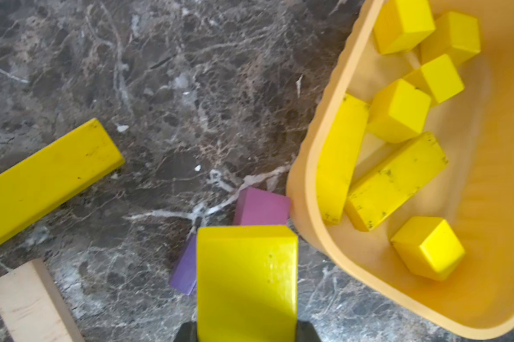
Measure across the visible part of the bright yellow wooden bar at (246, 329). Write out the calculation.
Real size ≈ 2.8 cm
Opposite edges: (197, 329), (295, 329)
Apparent size = 295 - 197 = 98 px
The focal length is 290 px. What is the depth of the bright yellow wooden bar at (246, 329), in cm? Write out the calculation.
Distance from the camera = focal length · real size / apparent size = 290 · 2.8 / 98 = 8.3 cm
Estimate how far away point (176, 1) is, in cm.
21.9
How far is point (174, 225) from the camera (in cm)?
19.8
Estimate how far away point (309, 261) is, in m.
0.216
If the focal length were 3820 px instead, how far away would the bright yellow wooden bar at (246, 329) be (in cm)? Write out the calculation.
Distance from the camera = focal length · real size / apparent size = 3820 · 2.8 / 98 = 109.1 cm
